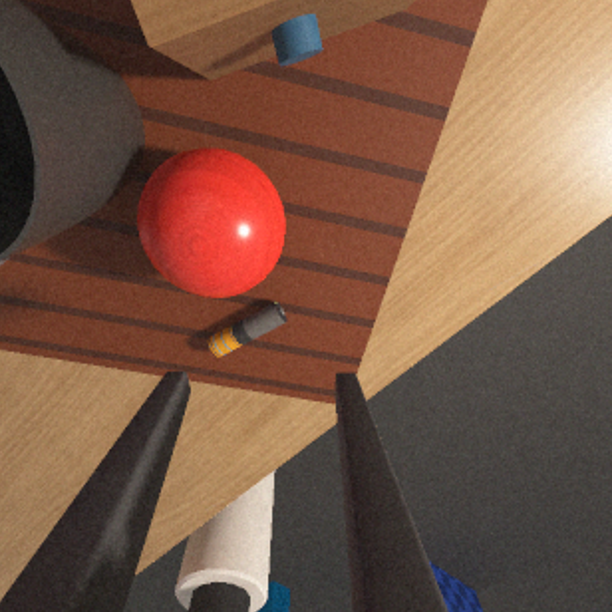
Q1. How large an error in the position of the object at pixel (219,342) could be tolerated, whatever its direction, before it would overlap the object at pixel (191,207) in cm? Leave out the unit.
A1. 2.9

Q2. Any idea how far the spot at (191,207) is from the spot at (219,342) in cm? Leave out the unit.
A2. 10.3

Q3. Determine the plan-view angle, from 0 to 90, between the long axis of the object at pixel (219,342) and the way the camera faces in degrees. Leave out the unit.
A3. 64

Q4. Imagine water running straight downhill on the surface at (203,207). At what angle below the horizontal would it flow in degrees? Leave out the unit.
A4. 26

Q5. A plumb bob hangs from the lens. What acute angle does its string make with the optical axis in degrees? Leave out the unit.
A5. 25

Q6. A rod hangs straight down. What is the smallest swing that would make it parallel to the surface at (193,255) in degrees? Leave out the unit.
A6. 82

